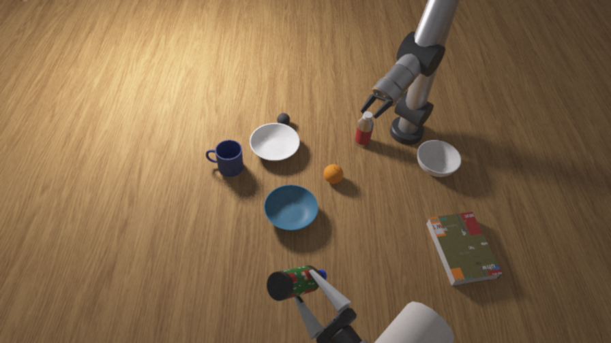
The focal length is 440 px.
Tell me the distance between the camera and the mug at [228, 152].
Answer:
Around 1.50 m.
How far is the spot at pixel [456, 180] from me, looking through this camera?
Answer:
Estimated at 1.51 m.
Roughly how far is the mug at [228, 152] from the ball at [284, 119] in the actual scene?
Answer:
About 0.24 m, straight-line.
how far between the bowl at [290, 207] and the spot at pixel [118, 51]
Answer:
I'd say 1.05 m.
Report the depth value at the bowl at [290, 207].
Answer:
It's about 1.40 m away.
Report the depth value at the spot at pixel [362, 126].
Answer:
1.50 m or so.
